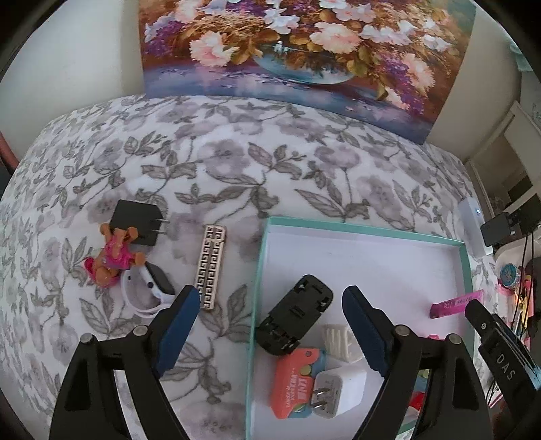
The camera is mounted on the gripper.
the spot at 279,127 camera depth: 0.284 meters
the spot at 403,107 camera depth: 0.274 meters
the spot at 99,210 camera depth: 0.204 meters
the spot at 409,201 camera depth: 0.255 meters
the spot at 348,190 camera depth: 0.248 meters
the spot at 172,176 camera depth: 0.233 meters
